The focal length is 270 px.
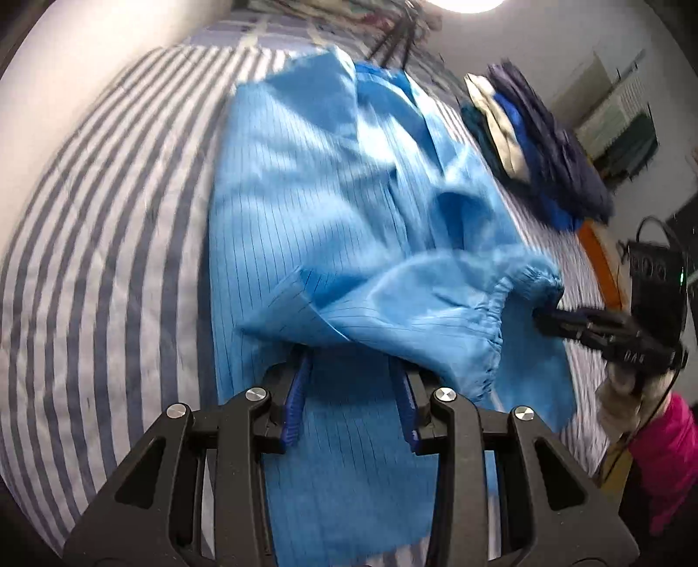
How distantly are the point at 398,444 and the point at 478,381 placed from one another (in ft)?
0.189

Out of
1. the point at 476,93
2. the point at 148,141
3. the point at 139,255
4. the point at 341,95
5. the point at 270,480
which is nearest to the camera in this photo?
the point at 270,480

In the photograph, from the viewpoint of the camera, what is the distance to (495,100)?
0.352 m

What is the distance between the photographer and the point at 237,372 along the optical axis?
0.351 feet

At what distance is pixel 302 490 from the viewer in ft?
0.316

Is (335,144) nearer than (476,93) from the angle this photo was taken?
Yes

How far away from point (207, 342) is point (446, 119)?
509 mm

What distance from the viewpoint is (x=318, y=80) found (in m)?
0.225

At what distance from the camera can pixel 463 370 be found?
97 millimetres

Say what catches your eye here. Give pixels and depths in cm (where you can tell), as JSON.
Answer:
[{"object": "large light-blue pinstriped garment", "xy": [331, 227], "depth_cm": 17.3}, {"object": "bed sheet", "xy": [109, 217]}]

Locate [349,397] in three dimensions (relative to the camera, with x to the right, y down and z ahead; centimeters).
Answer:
(0.0, 6.0, 12.6)

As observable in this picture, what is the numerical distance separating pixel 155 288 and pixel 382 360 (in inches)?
5.17

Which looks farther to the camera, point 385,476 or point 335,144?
point 335,144

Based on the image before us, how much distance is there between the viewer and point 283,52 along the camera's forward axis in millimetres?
323

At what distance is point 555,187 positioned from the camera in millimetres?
305

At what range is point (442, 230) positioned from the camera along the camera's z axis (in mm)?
216

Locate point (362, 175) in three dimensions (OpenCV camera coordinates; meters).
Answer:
(0.010, -0.082, 0.206)

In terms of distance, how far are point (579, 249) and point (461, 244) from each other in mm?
497
